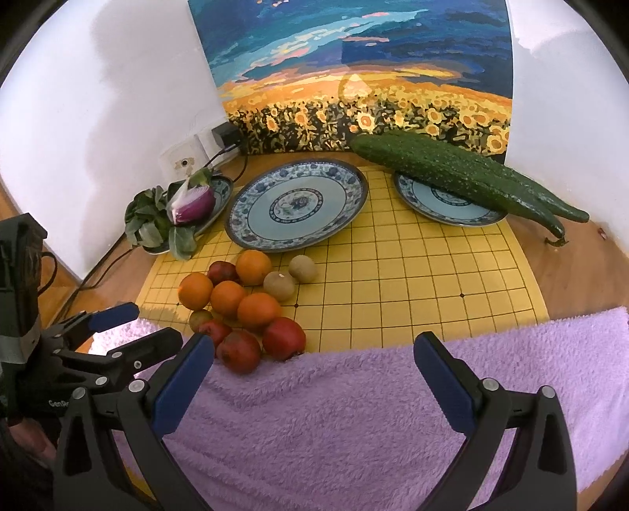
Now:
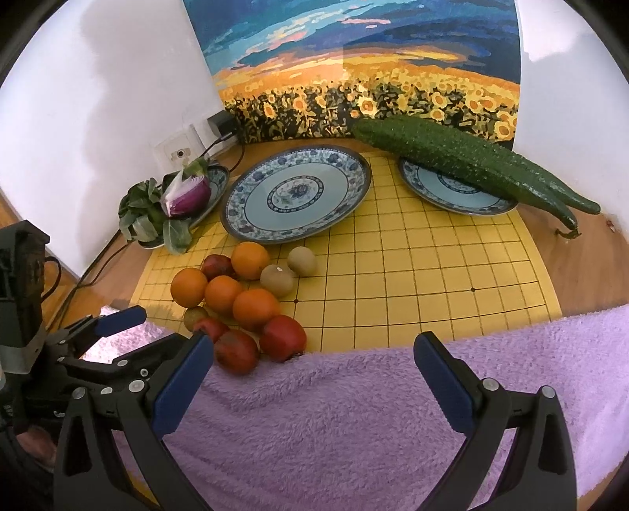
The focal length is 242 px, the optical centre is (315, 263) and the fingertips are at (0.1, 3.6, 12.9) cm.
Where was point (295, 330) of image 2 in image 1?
[295, 331]
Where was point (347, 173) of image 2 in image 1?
[345, 186]
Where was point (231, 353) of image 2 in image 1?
[235, 353]
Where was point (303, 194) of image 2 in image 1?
[303, 206]
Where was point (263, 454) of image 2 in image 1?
[265, 448]
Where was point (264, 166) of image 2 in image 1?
[267, 178]
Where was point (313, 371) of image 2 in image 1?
[312, 369]
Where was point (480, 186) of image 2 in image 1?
[471, 198]
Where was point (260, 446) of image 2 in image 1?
[262, 440]
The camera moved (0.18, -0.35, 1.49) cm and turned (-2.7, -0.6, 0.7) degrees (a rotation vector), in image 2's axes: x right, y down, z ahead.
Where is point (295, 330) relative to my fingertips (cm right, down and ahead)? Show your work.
In image 1: (295, 331)
Lens distortion: small
Corrected for the turn = (295, 331) rotated by (2.7, 0.6, -0.7) degrees = (299, 319)
Disparity in y = 319 - 330 = -11 px
Pixels from centre = 319 - 263 = 56 px
Depth = (focal length * move down - pixels from centre * move ahead) / disparity = (242 * (-0.35) - 56 * 1.49) / (-11) = (-84.7 - 83.44) / (-11) = -168.14 / (-11) = 15.3 cm
Right of the camera ~ -1.3 cm
Down from the camera ~ 4.4 cm
From the fingertips = (right, down, depth) - fingertips = (-1.3, 4.4, 15.3) - (0.1, 3.6, 12.9) = (-1.4, 0.8, 2.4) cm
If I closed now, would that point be between the fingertips? no
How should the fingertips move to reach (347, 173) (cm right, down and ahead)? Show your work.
In image 1: (345, 186)
Lens distortion: small
Corrected for the turn = (345, 186) rotated by (2.7, 0.6, -0.7) degrees = (347, 173)
Disparity in x = 347 - 347 = 0 px, too small to triangulate
Estimated depth ~ 27.0 cm
Right of the camera ~ 3.8 cm
Down from the camera ~ -10.7 cm
From the fingertips = (right, down, depth) - fingertips = (3.8, -10.7, 27.0) - (0.1, 3.6, 12.9) = (3.7, -14.3, 14.1) cm
If I closed now, would that point be between the fingertips? no
